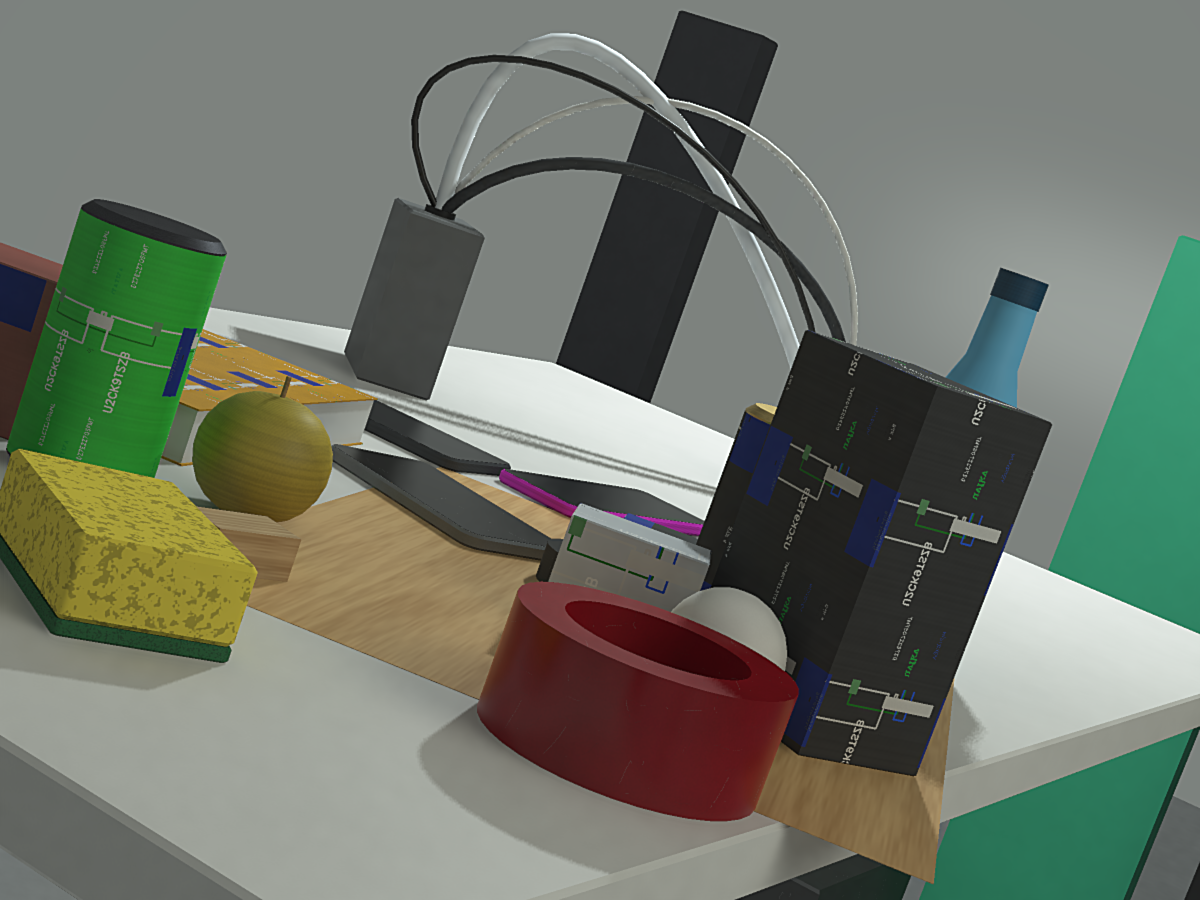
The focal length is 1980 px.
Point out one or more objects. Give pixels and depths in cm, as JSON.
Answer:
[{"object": "box", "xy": [877, 542], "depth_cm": 84.4}]

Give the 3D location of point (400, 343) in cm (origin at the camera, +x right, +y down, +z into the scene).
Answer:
(-14.8, -7.9, 147.6)

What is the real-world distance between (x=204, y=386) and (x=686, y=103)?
0.63m

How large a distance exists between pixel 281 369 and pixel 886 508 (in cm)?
47.9

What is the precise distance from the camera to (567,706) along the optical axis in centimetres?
71.3

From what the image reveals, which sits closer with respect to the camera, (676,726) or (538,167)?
(676,726)

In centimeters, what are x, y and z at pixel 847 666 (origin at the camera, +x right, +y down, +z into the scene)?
(10.7, 9.3, 85.5)

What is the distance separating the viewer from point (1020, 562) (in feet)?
5.84

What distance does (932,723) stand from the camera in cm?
88.7

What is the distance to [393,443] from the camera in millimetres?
1258

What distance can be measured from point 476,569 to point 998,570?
2.597 ft

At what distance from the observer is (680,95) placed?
3.85 m

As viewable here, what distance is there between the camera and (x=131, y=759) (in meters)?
0.59

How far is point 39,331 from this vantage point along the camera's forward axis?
2.991 ft

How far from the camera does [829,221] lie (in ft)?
5.23

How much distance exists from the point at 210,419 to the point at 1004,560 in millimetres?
1007

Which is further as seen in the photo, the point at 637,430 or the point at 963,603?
the point at 637,430
